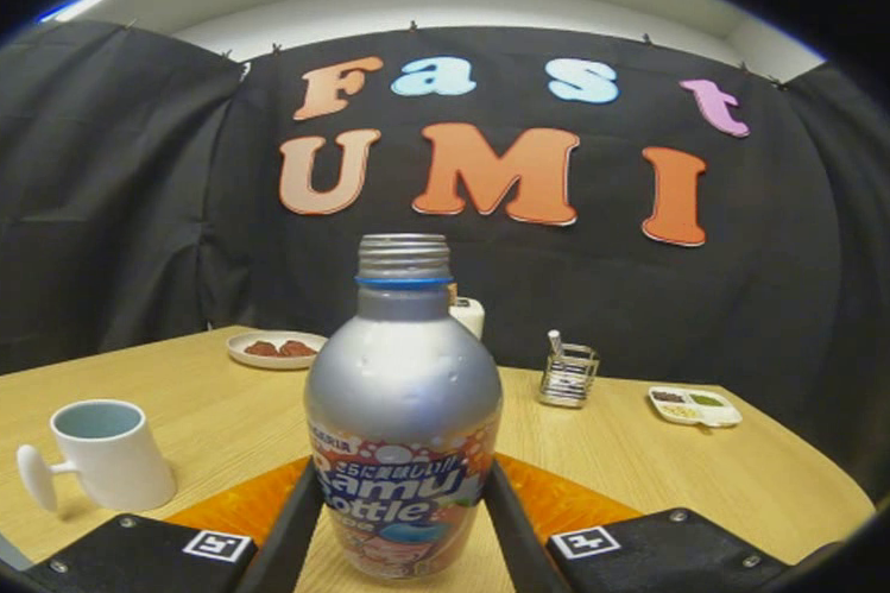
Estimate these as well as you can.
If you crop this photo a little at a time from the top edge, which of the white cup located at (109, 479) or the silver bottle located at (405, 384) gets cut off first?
the silver bottle

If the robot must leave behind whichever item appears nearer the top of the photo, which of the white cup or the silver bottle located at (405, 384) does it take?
the white cup

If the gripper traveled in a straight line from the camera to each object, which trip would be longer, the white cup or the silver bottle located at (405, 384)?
the white cup

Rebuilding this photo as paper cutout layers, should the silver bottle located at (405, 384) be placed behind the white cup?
no

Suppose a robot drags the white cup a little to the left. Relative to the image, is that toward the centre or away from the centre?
away from the centre

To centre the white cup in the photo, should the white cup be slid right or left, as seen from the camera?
right

